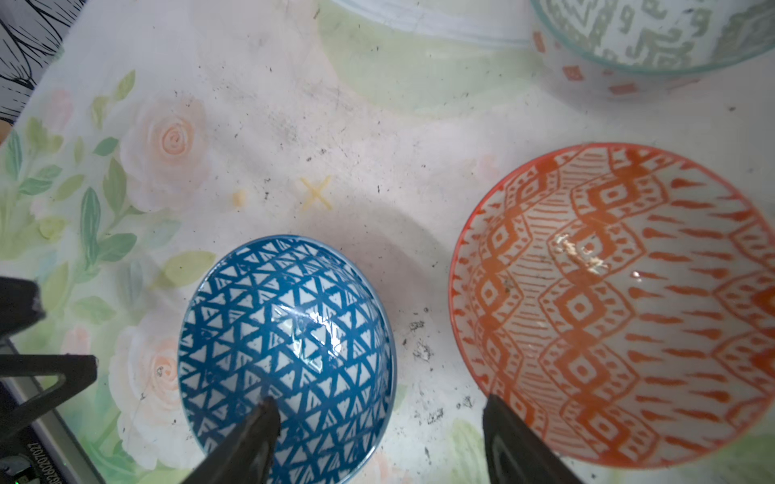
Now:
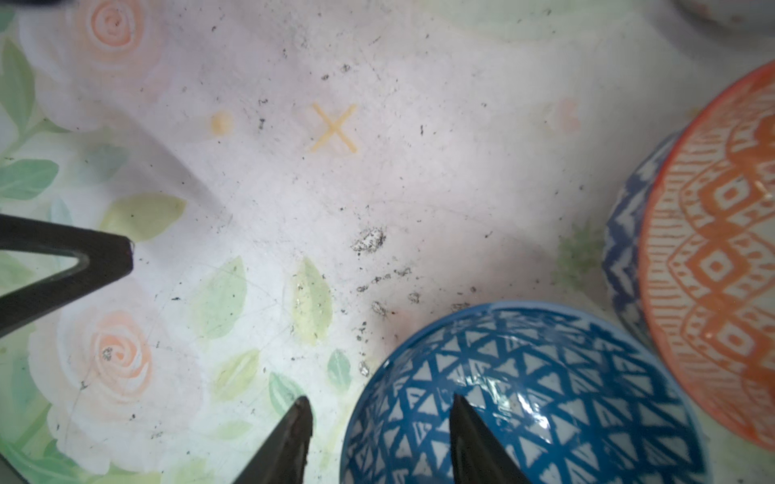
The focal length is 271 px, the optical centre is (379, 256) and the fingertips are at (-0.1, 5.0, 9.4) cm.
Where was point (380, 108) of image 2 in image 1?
[348, 176]
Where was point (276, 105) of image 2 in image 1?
[276, 181]
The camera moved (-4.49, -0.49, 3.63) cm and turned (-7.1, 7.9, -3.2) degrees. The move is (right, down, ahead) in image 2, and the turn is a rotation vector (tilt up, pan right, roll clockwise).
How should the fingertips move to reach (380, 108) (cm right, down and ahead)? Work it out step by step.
In image 1: (348, 176)
Lens distortion: small
Corrected for the turn = (348, 176) rotated by (7.1, -7.9, 3.2) degrees = (313, 132)
Disparity in x = 313 - 380 = -67 px
Pixels from centre = 313 - 379 = -66 px
Depth = (focal length * move right - pixels from centre * move ahead) / disparity = (271 * (-4.49) - (-66) * 3.63) / (-67) = (-1216.79 - (-239.58)) / (-67) = -977.21 / (-67) = 14.6 cm
Right of the camera ~ 0.0 cm
Down from the camera ~ -7.5 cm
Offset = (right, down, depth) - fingertips = (0.0, -7.5, 14.6) - (-0.1, 5.0, 9.4) = (0.1, -12.5, 5.2) cm
Between the fingers? no
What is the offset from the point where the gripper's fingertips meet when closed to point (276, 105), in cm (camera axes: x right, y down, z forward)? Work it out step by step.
In image 1: (276, 181)
Lens distortion: small
Corrected for the turn = (276, 181) rotated by (7.1, -7.9, 3.2) degrees = (230, 129)
Disparity in x = 230 - 276 = -46 px
Pixels from centre = 230 - 379 = -149 px
Depth = (focal length * move right - pixels from centre * move ahead) / disparity = (271 * (-4.49) - (-149) * 3.63) / (-46) = (-1216.79 - (-540.87)) / (-46) = -675.92 / (-46) = 14.7 cm
Right of the camera ~ -5.7 cm
Down from the camera ~ -7.6 cm
Offset = (right, down, depth) - fingertips = (-5.7, -7.6, 14.7) - (-0.1, 5.0, 9.4) = (-5.6, -12.6, 5.3) cm
Between the fingers? no
